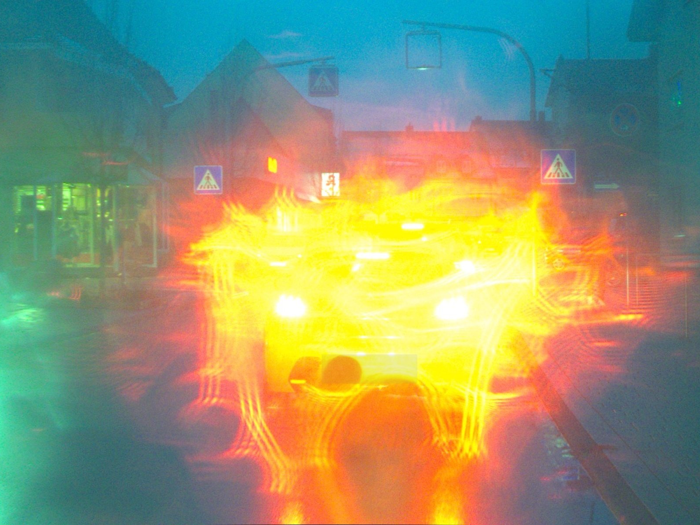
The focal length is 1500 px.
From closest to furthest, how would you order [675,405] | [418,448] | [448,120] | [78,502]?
[78,502]
[418,448]
[675,405]
[448,120]

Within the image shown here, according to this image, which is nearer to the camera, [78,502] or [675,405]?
[78,502]

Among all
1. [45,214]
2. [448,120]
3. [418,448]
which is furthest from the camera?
[45,214]

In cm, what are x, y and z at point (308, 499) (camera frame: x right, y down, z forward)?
(-31, 175, 1111)

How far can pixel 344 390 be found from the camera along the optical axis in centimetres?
1109

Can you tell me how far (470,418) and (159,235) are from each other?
37.0 meters

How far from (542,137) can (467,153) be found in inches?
208

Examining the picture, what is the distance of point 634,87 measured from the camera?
27.2 m

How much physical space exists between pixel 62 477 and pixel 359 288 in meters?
3.03

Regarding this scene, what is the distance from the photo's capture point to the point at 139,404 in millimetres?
13024

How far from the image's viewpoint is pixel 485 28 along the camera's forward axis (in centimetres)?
3243

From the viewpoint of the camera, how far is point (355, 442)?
11068 mm

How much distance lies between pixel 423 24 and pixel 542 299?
6.47 meters

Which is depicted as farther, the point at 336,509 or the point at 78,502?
the point at 336,509

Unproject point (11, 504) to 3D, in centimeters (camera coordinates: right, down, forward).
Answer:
(-186, 132, 822)

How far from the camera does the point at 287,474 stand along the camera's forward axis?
11087 mm

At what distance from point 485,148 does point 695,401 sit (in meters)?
20.1

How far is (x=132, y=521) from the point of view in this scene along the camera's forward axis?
7752 millimetres

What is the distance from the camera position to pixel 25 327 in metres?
19.7

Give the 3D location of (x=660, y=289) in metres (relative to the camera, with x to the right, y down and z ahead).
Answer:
(5.64, 0.49, 27.27)

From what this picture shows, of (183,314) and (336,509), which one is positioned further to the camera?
(183,314)

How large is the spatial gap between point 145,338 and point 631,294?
52.4 feet

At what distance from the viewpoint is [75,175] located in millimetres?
44861
